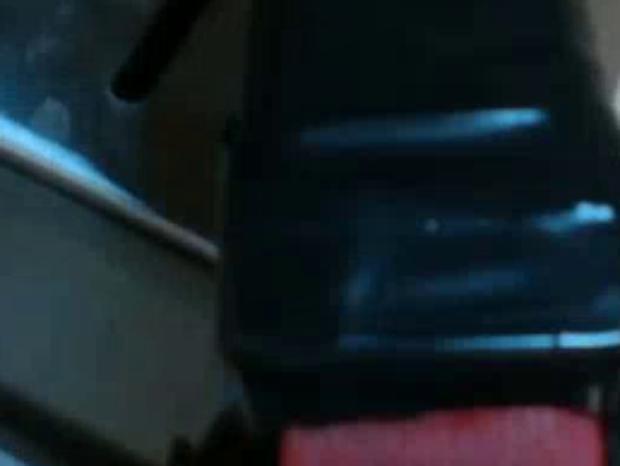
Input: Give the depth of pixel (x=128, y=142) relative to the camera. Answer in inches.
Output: 7.0 inches.
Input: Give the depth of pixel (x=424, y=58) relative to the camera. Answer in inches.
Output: 3.8 inches.
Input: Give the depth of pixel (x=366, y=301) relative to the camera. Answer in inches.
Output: 3.5 inches.
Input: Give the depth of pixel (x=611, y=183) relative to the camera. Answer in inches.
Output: 3.7 inches.
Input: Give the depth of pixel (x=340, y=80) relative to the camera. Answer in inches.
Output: 3.8 inches.
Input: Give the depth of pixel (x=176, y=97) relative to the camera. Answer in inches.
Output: 7.0 inches.
